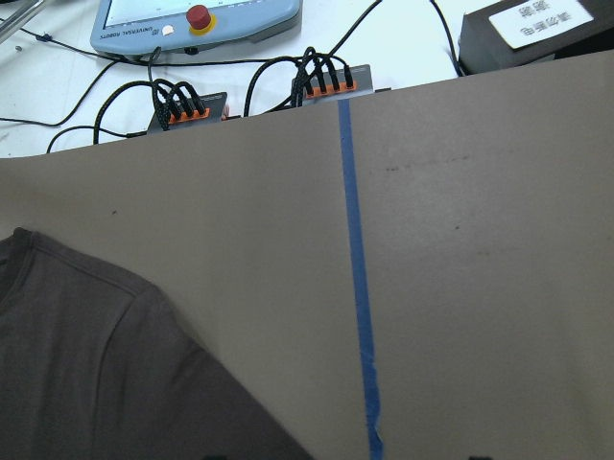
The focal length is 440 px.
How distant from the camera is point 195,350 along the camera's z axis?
0.338 metres

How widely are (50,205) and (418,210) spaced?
34.1 centimetres

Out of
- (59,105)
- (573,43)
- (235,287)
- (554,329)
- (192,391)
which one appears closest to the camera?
(554,329)

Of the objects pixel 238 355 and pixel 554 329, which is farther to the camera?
pixel 238 355

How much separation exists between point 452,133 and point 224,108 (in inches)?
10.97

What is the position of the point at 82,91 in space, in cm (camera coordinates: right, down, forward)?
(-32.0, -19.5, 62.9)

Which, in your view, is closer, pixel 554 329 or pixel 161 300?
pixel 554 329

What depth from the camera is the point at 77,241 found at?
15.78 inches

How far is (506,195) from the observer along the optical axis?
33.4 cm

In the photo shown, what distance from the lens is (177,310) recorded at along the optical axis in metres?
0.356

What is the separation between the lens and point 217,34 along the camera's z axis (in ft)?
1.852

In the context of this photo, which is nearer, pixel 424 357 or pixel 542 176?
pixel 424 357

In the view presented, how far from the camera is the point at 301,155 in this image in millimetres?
385

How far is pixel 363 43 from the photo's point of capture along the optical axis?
21.64 inches

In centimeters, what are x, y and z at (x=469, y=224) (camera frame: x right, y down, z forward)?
(12.1, -0.3, 33.2)

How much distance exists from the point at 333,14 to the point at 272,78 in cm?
12.3

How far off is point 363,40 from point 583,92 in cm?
27.9

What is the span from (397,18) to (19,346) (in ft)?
1.760

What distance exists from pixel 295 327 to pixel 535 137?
0.780 feet

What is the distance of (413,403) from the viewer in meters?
0.294

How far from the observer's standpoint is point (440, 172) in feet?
1.157

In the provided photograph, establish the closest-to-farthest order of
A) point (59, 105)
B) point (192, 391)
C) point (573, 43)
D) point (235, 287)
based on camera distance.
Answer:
point (192, 391), point (235, 287), point (573, 43), point (59, 105)

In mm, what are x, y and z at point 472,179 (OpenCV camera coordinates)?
(128, -38, 345)
